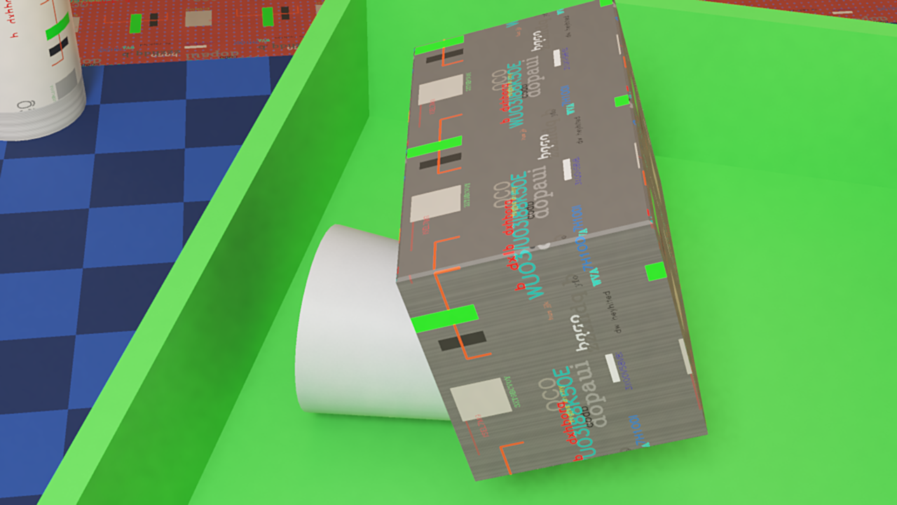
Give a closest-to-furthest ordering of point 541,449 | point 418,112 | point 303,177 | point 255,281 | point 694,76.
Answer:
1. point 541,449
2. point 418,112
3. point 255,281
4. point 303,177
5. point 694,76

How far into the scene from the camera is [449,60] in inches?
18.17

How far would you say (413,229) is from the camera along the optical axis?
0.389m

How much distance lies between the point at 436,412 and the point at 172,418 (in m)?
0.086

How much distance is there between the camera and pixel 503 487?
1.571 ft

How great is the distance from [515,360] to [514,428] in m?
0.025

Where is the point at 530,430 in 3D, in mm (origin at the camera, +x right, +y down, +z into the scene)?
(23, 50, 403)

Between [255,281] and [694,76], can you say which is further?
[694,76]

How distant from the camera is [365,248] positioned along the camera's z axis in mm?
474

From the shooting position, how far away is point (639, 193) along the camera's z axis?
14.65 inches

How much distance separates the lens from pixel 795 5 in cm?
252.1

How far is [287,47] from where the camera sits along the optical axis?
2389mm

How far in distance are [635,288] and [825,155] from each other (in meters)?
0.262

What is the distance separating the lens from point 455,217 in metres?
0.388

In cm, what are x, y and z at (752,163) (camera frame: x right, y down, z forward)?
(13.0, -3.8, 61.6)

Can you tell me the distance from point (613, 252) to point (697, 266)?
0.209 metres

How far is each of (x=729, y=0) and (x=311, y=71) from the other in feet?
6.880

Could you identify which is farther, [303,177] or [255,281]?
[303,177]

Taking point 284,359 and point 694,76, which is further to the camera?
point 694,76

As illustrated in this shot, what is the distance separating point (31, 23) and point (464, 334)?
30.4 cm

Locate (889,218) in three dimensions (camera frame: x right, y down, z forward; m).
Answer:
(0.181, -0.014, 0.593)

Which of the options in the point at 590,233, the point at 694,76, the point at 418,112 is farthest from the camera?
the point at 694,76

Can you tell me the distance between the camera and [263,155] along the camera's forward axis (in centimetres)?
49.8
